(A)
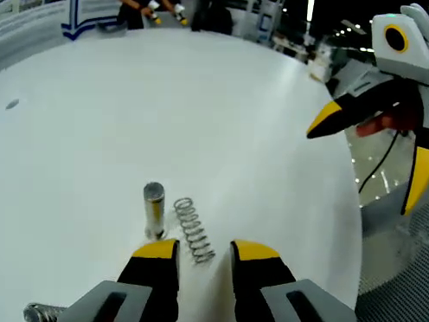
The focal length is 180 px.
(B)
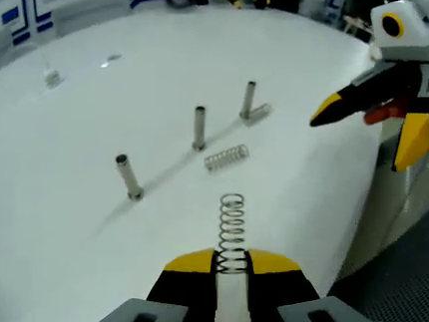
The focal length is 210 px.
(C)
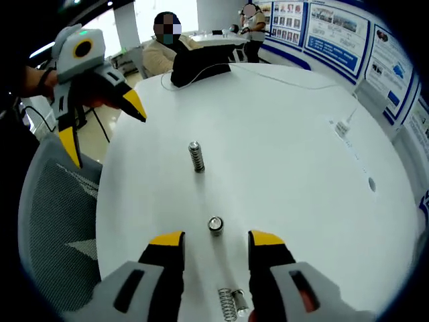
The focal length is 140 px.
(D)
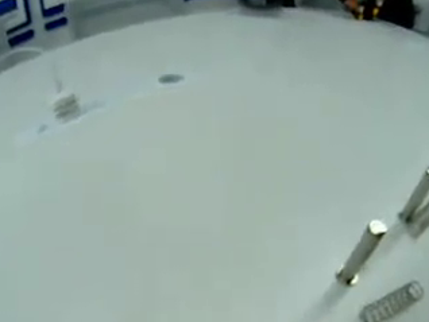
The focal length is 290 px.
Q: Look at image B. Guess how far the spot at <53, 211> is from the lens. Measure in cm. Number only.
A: 18.7
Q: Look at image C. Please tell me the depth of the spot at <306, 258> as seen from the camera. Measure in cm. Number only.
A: 13.7
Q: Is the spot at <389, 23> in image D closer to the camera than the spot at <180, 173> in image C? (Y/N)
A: N
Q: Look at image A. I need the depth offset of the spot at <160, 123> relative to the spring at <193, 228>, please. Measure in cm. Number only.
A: 8.5
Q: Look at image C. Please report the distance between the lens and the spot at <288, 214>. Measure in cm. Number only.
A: 17.7
